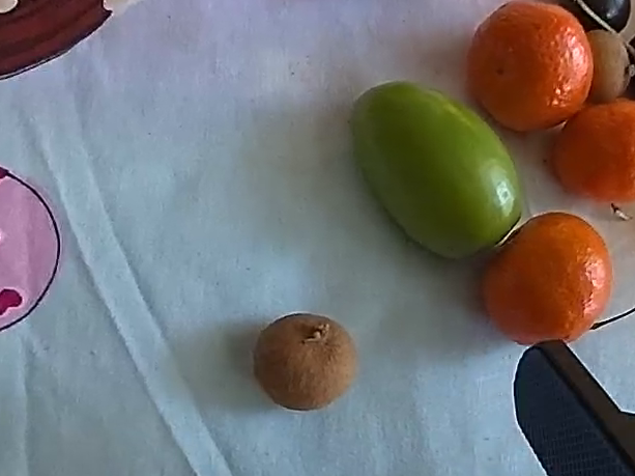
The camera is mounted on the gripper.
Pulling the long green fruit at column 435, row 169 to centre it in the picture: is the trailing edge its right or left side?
Right.
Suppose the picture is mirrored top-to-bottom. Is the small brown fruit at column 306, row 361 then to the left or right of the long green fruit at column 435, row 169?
Left.
